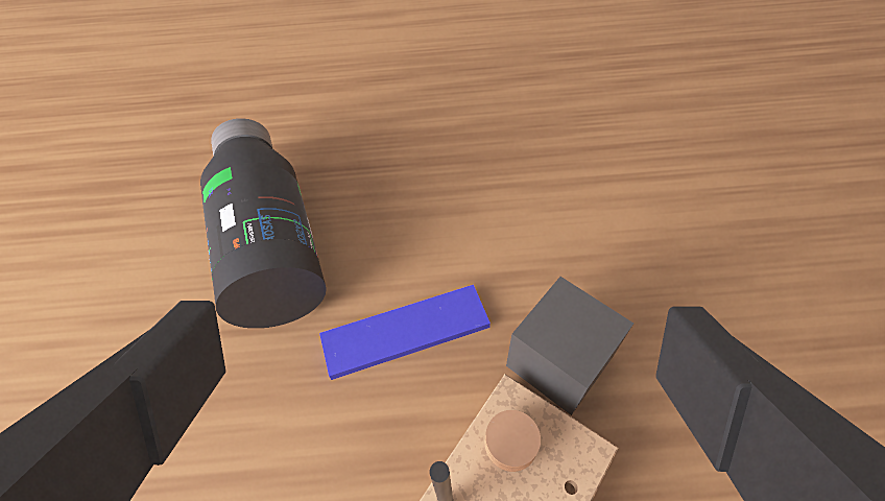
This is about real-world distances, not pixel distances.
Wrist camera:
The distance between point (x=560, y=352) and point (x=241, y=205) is 0.146 metres.
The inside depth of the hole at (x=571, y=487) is 0.005 metres.
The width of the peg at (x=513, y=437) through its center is 0.019 metres.
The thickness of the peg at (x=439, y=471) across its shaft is 0.005 metres.
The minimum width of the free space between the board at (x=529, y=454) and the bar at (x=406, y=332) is 0.027 metres.
